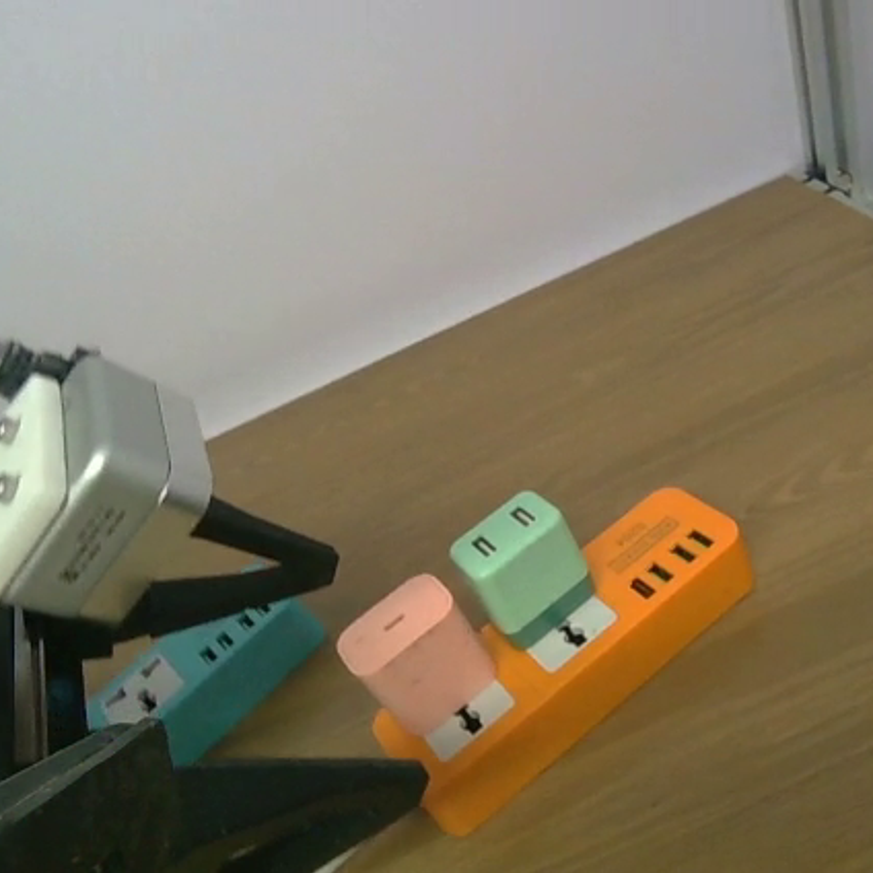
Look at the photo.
the pink charger at (410, 647) left or right of hand ... left
the power strip at (672, 567) left or right of hand ... right
the pink charger at (410, 647) forward offset from the gripper tips along the gripper's axis ... 14.9 centimeters
the green charger at (521, 561) lateral offset from the gripper axis ... 0.7 centimeters to the left
